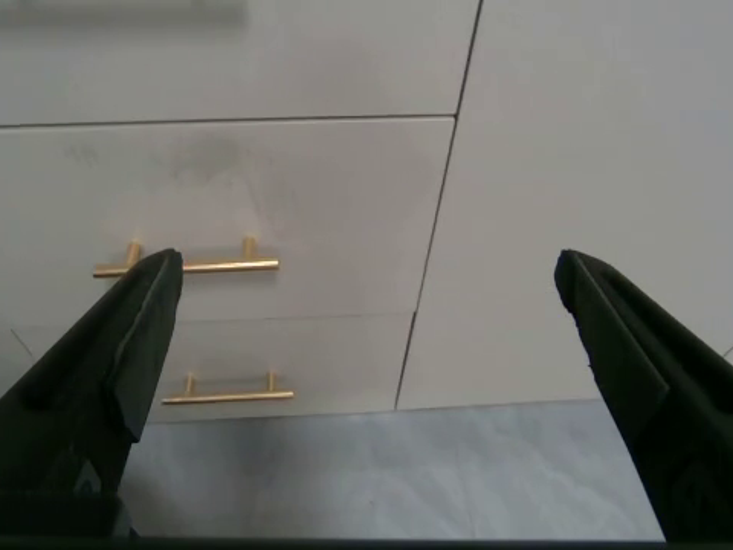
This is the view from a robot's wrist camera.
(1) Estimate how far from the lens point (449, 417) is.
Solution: 79.2 centimetres
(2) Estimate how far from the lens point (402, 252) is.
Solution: 45.3 centimetres
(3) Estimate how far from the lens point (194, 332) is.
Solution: 50.9 centimetres
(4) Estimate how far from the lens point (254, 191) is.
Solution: 37.5 centimetres
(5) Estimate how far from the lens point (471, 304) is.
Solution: 53.2 centimetres
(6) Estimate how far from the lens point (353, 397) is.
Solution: 68.2 centimetres
